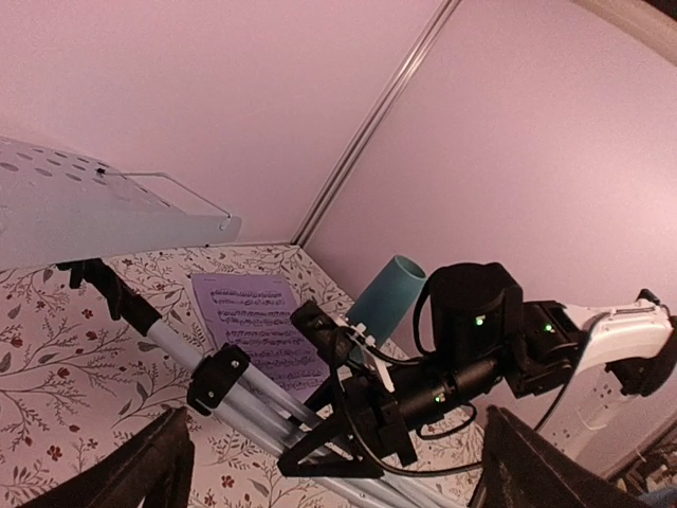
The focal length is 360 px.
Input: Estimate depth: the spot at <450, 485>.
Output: ~20.0 in
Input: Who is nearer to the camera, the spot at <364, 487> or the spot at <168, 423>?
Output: the spot at <168, 423>
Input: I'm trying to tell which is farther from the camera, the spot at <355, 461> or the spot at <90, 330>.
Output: the spot at <90, 330>
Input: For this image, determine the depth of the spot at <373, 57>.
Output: ~28.7 in
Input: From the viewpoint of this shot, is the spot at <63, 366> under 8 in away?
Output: no
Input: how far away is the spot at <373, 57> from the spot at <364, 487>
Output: ~31.1 in
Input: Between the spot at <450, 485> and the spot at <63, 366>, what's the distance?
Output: ~24.1 in
